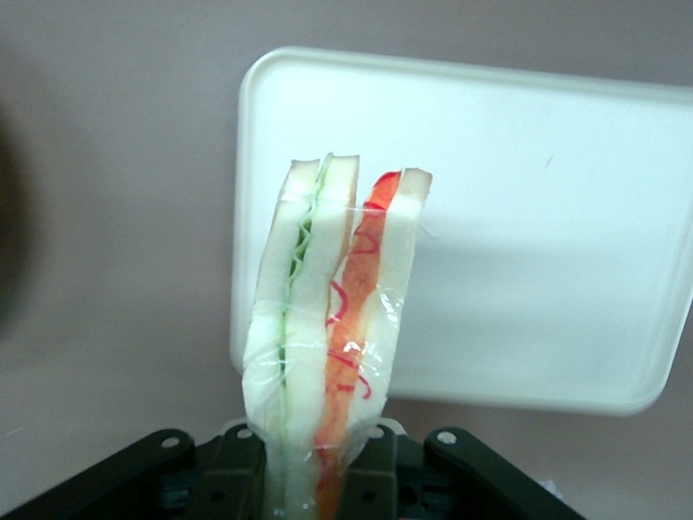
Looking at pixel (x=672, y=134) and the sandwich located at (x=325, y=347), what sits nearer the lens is the sandwich located at (x=325, y=347).
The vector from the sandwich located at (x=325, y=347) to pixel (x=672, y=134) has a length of 35 centimetres.
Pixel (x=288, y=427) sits 11 centimetres from the camera.
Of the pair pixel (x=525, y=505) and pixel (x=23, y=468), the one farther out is pixel (x=23, y=468).
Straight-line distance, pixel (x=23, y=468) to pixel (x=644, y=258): 59 centimetres.
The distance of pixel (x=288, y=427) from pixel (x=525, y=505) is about 6 centimetres.
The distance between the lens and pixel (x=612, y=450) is 39 centimetres.
